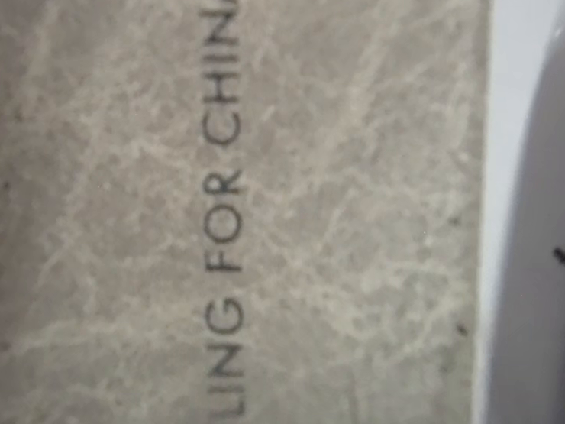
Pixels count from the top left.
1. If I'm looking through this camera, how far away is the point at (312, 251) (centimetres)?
About 6.4 cm.
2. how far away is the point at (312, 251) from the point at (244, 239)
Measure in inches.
Around 0.3 in.
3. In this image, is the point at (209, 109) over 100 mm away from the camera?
no
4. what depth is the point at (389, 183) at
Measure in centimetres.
Close to 6.5 cm.
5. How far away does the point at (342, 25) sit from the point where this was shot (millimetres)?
About 62 mm from the camera.
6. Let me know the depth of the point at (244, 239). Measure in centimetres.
Roughly 6.3 cm from the viewpoint.
